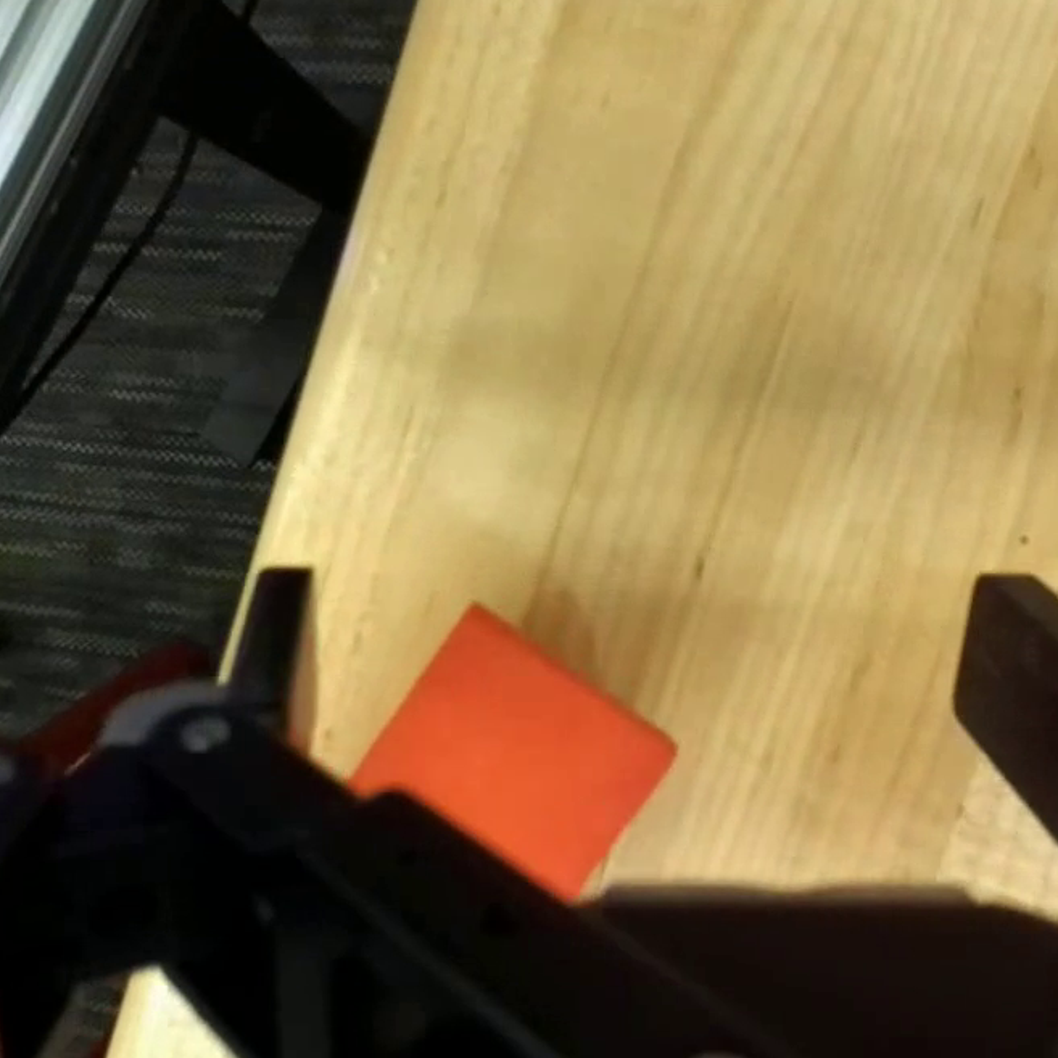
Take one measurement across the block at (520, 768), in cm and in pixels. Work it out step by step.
Actual size ≈ 3.7 cm
Endpoints: (410, 691), (619, 837)
Apparent size = √((619 - 410)² + (837 - 691)²) = 255 px
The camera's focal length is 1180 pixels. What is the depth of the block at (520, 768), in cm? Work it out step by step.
Distance = focal length × actual size / apparent size = 1180 × 3.7 / 255 = 17.1 cm
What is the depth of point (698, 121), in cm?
20.2
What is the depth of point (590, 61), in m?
0.205
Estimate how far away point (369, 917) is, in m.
0.083
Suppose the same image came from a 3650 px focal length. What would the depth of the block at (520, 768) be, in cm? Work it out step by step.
Distance = focal length × actual size / apparent size = 3650 × 3.7 / 255 = 53.0 cm
